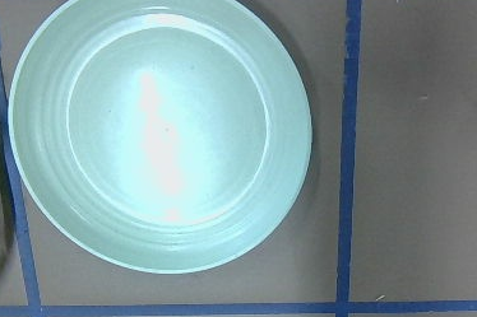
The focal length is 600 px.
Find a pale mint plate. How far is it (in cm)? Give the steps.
Position in the image: (160, 119)
Endpoints: (22, 56), (297, 193)
Size in the image = √((297 - 22)² + (193 - 56)²) = 307 px
Real size ≈ 19.6 cm
Distance = focal length · real size / size in the image = 600 · 19.6 / 307 = 38.3 cm
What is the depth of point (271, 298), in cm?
46.4
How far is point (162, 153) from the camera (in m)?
0.414
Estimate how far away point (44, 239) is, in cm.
44.3
